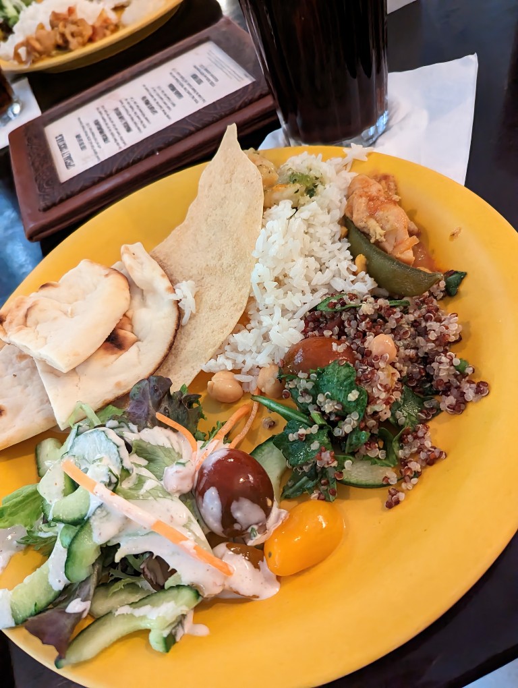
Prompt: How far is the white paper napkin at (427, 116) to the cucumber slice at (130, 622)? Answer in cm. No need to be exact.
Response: 28 cm

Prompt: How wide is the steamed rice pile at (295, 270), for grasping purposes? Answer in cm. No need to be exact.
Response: 5 cm

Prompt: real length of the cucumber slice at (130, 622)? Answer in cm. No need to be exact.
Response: 6 cm

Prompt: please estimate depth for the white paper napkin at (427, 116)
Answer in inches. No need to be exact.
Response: 15 in

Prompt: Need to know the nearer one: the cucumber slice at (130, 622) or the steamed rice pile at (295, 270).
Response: the cucumber slice

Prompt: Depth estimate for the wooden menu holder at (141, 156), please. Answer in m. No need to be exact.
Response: 0.42 m

